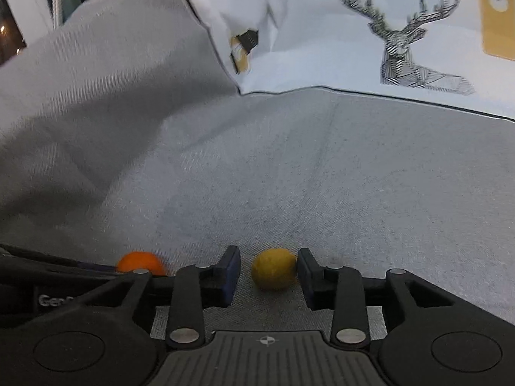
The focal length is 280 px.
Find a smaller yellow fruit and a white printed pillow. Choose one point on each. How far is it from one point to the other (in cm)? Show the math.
Smaller yellow fruit: at (274, 269), depth ≈ 16.3 cm
White printed pillow: at (404, 29), depth ≈ 30.4 cm
Difference across the image ≈ 31.6 cm
Depth difference = 30.4 - 16.3 = 14.1 cm
Total distance = √(difference across the image² + depth difference²) = √(31.6² + 14.1²) = 34.6 cm
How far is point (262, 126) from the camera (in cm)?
27.8
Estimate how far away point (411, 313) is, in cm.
6.1
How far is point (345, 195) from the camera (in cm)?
20.8
